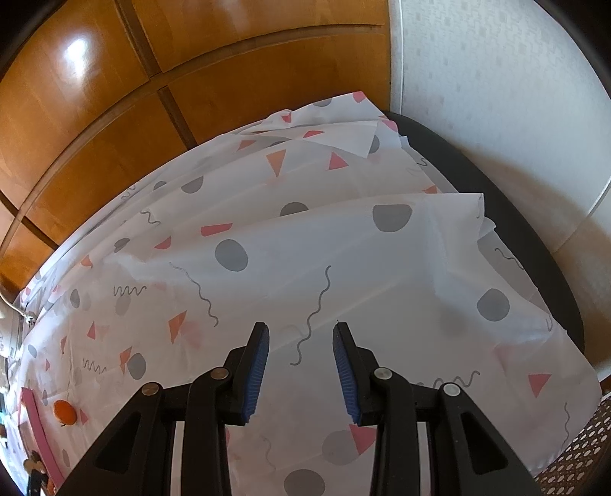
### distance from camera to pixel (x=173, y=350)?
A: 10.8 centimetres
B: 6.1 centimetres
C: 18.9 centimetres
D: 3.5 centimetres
C

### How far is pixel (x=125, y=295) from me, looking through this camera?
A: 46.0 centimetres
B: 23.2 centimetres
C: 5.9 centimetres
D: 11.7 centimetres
B

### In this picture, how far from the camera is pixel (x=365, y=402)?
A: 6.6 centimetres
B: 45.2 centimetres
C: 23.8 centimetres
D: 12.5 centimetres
A

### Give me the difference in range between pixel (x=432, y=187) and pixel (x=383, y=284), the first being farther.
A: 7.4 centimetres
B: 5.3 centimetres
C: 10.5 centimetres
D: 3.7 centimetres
B

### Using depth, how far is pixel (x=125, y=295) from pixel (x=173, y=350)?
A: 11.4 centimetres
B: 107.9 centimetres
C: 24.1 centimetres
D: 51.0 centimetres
A

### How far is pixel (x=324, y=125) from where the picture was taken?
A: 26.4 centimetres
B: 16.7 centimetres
A

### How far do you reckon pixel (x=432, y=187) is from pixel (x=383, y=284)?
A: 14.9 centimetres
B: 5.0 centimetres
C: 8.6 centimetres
A

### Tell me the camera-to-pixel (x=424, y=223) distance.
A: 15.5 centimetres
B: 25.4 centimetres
A

